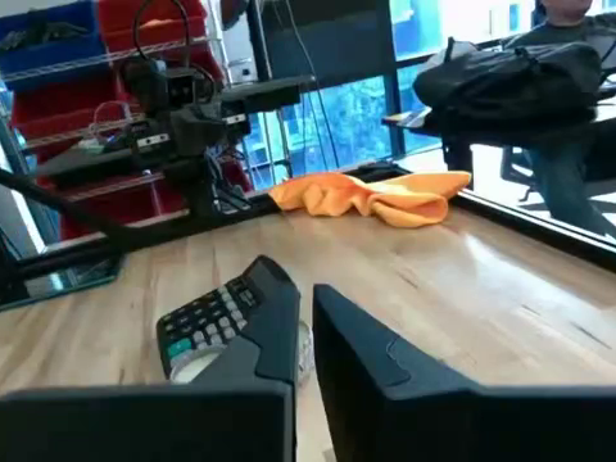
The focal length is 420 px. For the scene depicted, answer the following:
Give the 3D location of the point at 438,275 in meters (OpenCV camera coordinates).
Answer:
(0.144, 0.049, 0.473)

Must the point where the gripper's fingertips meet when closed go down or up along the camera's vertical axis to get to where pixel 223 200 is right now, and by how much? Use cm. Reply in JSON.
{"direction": "up", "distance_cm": 7.7}

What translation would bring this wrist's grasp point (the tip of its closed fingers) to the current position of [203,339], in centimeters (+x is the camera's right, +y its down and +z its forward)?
(-10.0, 8.4, 27.2)

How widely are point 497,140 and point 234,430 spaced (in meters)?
1.18

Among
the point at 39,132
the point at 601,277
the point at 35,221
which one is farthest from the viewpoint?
the point at 35,221

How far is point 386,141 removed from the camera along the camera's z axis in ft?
13.39

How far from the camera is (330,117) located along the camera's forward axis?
378.2 cm

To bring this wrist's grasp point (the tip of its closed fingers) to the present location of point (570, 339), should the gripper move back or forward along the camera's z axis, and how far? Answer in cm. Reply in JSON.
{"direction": "forward", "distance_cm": 23.7}

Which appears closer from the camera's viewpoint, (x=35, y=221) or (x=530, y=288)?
(x=530, y=288)

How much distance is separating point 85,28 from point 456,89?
2.05 metres

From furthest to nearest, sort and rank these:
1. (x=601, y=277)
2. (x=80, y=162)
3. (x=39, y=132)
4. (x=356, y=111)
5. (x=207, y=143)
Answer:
(x=356, y=111), (x=39, y=132), (x=80, y=162), (x=207, y=143), (x=601, y=277)

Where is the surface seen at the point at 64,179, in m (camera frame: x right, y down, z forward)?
(-0.655, -0.140, 1.056)

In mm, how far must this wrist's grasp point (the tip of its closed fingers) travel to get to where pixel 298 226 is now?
579

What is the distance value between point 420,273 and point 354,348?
42.9 centimetres

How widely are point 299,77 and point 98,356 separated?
3.193 ft

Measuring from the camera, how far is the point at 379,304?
43.8cm

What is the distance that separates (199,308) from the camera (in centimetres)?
43.4

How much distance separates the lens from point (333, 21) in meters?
3.56

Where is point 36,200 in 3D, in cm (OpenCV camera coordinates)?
(-45.6, -5.1, 65.4)

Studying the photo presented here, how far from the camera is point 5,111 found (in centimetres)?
223.8

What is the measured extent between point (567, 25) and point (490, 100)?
2.597ft

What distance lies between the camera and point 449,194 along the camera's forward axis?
62.6cm

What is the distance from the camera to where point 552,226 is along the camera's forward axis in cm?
50.0

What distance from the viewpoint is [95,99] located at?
2309 mm

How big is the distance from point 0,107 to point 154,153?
242.1cm

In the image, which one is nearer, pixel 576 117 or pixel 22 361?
pixel 22 361

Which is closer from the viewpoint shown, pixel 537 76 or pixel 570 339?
pixel 570 339
